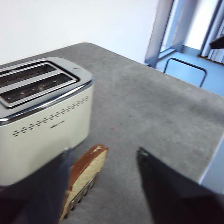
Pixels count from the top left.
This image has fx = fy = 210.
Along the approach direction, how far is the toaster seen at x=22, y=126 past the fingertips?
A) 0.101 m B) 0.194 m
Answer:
B)
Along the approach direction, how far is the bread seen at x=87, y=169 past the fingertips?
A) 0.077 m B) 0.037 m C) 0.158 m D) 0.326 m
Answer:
C)
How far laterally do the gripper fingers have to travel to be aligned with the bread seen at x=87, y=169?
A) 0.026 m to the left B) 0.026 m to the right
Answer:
A)
